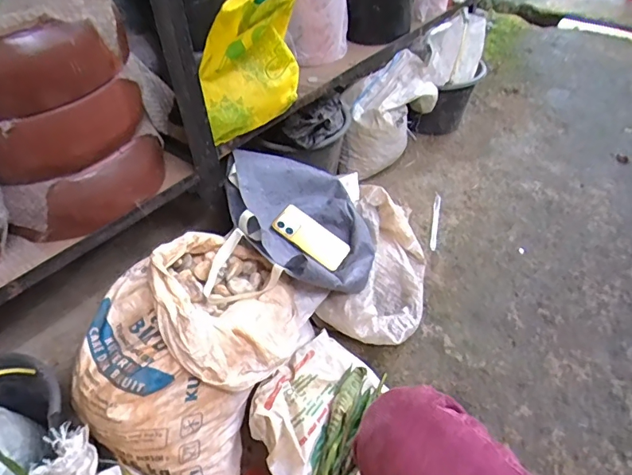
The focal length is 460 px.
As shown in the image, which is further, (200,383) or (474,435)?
(200,383)

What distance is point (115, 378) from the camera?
2.422 ft

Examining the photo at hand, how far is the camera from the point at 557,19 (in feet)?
5.682

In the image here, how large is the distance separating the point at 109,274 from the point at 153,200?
1.236 ft

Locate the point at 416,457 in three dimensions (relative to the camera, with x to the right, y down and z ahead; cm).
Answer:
(7.8, 17.1, 36.1)

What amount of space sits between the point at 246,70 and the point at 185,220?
1.573 feet

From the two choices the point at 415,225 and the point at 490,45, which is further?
the point at 490,45

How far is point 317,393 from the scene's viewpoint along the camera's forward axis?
894 mm

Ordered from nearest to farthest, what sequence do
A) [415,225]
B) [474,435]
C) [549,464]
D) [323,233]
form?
[474,435], [549,464], [323,233], [415,225]

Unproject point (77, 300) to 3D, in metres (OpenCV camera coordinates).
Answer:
(-0.567, 0.150, 1.102)

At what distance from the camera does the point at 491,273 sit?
1088mm

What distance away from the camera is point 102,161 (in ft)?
2.662

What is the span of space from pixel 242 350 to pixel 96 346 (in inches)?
10.07

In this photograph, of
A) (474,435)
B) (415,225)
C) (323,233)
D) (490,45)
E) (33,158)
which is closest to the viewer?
(474,435)

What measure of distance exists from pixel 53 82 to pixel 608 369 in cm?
111.3

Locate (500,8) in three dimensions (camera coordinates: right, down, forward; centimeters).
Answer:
(74.6, -92.6, 187.6)

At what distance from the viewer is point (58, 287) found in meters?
1.138

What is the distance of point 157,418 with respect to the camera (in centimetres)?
73.5

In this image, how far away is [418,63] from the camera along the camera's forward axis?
1229 mm

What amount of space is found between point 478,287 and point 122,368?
2.519 ft

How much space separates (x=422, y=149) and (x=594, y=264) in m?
0.568

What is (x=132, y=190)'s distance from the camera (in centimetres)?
89.6

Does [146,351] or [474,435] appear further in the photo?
[146,351]
